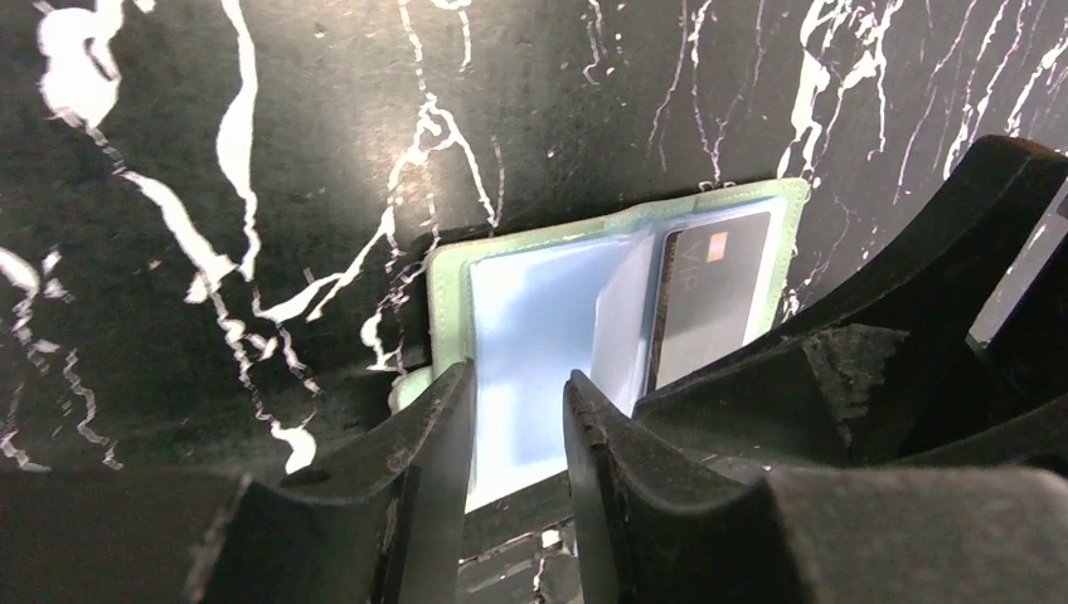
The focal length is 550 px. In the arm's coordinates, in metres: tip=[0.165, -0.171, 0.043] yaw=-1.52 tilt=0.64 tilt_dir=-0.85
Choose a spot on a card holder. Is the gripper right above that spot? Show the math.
Card holder: pixel (554, 296)
Spot straight below the gripper: (477, 333)
Error right in the picture ≈ 0.027 m
Error up in the picture ≈ 0.007 m
Picture right, in the arm's axes = (cos(yaw), sin(yaw)) = (cos(-1.52), sin(-1.52)) = (0.051, -0.999)
Picture up, in the arm's axes = (-sin(yaw), cos(yaw)) = (0.999, 0.051)
Move = error right * picture right + error up * picture up = 0.027 * (0.051, -0.999) + 0.007 * (0.999, 0.051) = (0.008, -0.027) m
New position = tip + move = (0.165, -0.171) + (0.008, -0.027) = (0.173, -0.198) m
Length of the move = sqrt(0.008^2 + (-0.027)^2) = 0.028 m
Lined up (within 0.02 m)? 0.028 >= 0.02, so no
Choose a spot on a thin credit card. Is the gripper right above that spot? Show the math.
Thin credit card: pixel (713, 252)
Spot straight below the gripper: (477, 333)
Error right in the picture ≈ 0.096 m
Error up in the picture ≈ 0.009 m
Picture right, in the arm's axes = (cos(yaw), sin(yaw)) = (cos(-1.52), sin(-1.52)) = (0.051, -0.999)
Picture up, in the arm's axes = (-sin(yaw), cos(yaw)) = (0.999, 0.051)
Move = error right * picture right + error up * picture up = 0.096 * (0.051, -0.999) + 0.009 * (0.999, 0.051) = (0.014, -0.095) m
New position = tip + move = (0.165, -0.171) + (0.014, -0.095) = (0.179, -0.266) m
Length of the move = sqrt(0.014^2 + (-0.095)^2) = 0.096 m
Lined up (within 0.02 m)? 0.096 >= 0.02, so no
